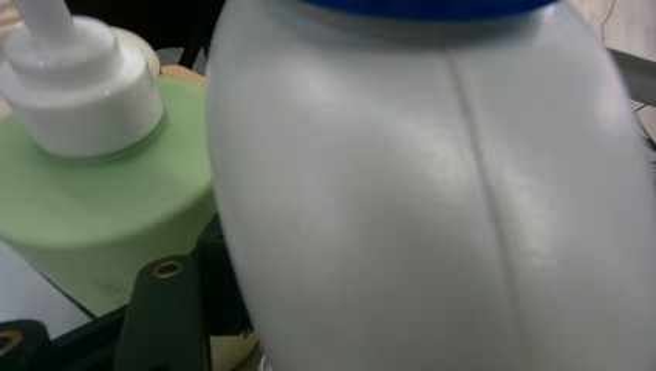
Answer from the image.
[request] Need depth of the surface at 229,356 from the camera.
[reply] roughly 0.209 m
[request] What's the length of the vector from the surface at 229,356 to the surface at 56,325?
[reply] roughly 0.138 m
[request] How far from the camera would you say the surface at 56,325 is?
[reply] roughly 0.240 m
